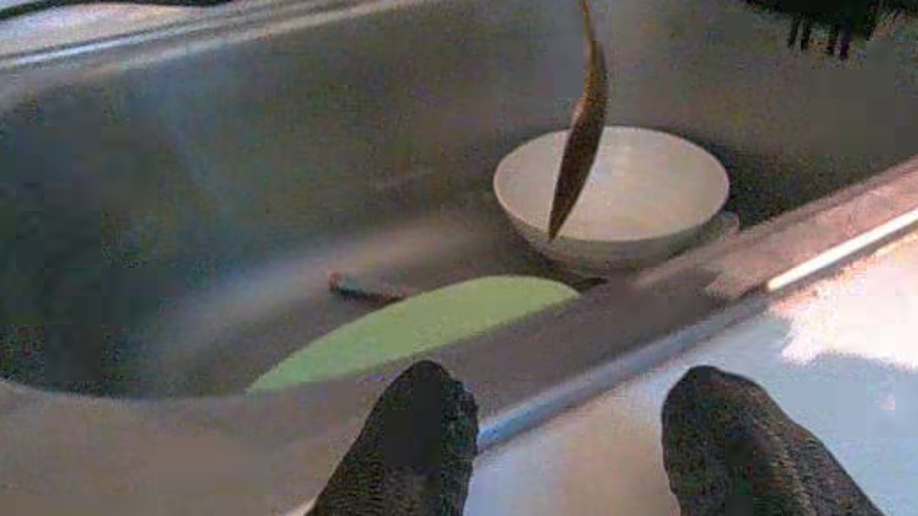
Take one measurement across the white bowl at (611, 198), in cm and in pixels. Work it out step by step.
Actual size ~ 15.6 cm
Edges: (506, 209), (727, 187)
Size in pixels = sqrt((727 - 506)**2 + (209 - 187)**2) = 222 px
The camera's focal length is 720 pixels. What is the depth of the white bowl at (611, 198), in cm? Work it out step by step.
Distance from the camera = focal length * actual size / size in pixels = 720 * 15.6 / 222 = 50.6 cm
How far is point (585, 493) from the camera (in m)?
0.119
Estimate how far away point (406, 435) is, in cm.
8.3
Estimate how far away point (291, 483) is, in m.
0.121
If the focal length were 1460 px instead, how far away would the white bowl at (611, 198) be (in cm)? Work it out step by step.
Distance from the camera = focal length * actual size / size in pixels = 1460 * 15.6 / 222 = 102.6 cm
